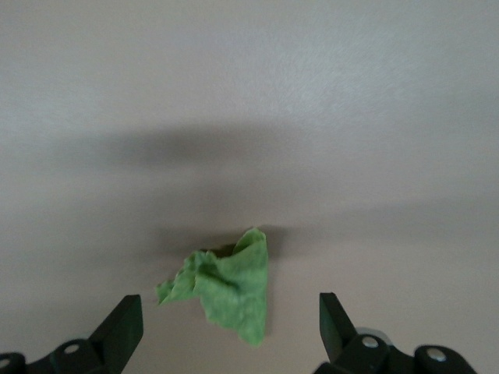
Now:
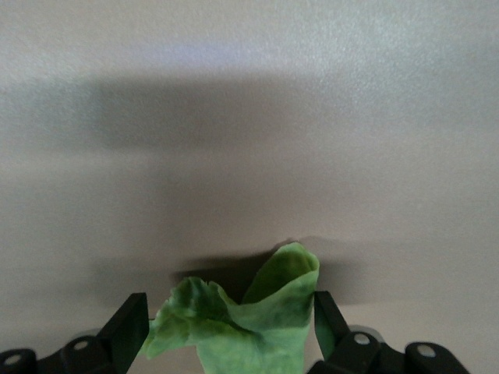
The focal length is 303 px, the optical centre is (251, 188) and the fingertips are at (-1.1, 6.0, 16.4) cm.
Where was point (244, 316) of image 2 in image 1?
[227, 271]
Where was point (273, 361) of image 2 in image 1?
[246, 301]
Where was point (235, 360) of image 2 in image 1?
[222, 300]
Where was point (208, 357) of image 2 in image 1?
[206, 300]
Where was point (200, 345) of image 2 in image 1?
[201, 293]
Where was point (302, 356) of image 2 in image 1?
[264, 300]
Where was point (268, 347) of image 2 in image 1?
[242, 292]
